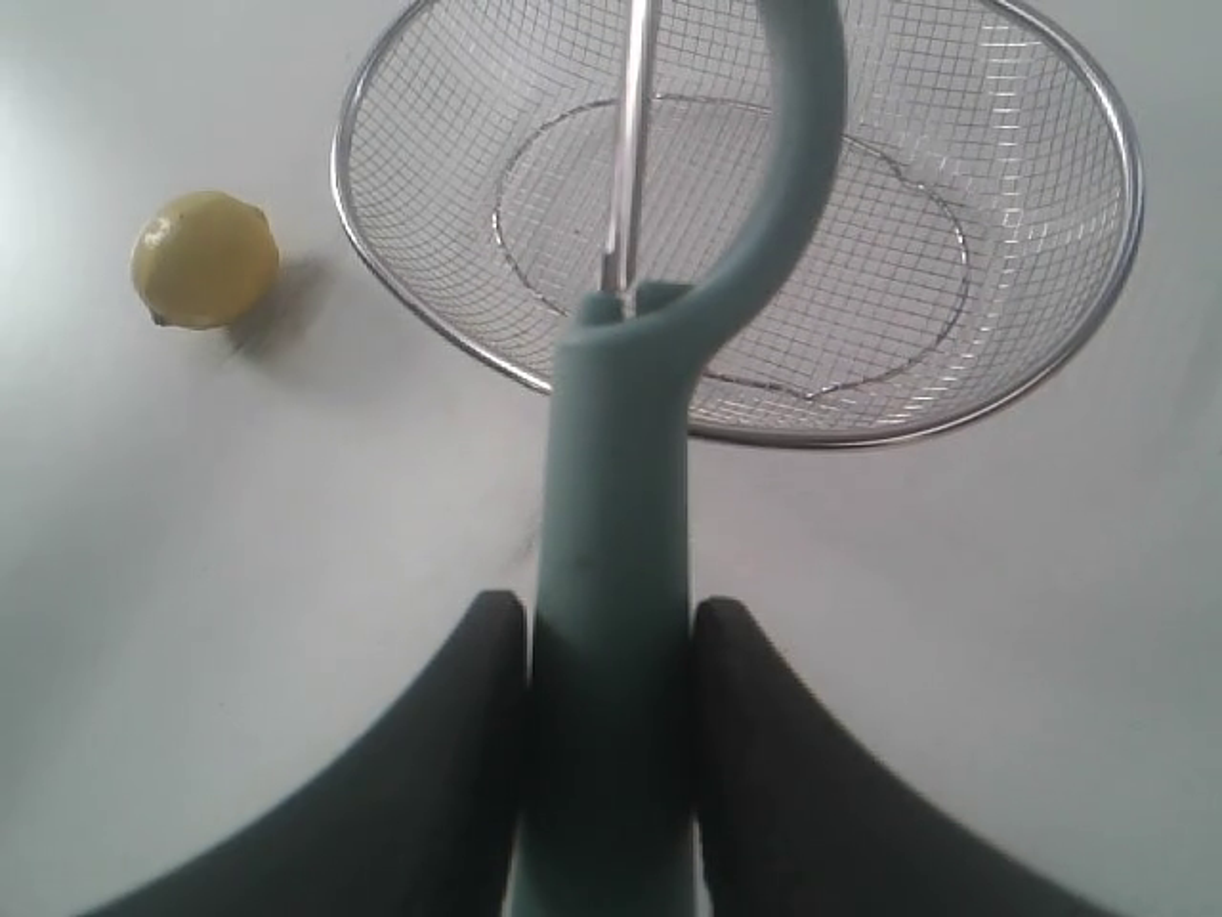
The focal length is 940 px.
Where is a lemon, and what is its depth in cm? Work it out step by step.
Pixel: (205, 258)
Endpoints: (205, 191), (205, 327)
Apparent size = 327 - 191 = 136 px
Physical size ~ 5.9 cm
Distance from the camera = focal length * physical size / apparent size = 940 * 5.9 / 136 = 40.8 cm
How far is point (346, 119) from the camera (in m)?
0.40
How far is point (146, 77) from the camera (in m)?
0.55
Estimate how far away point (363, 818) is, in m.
0.07
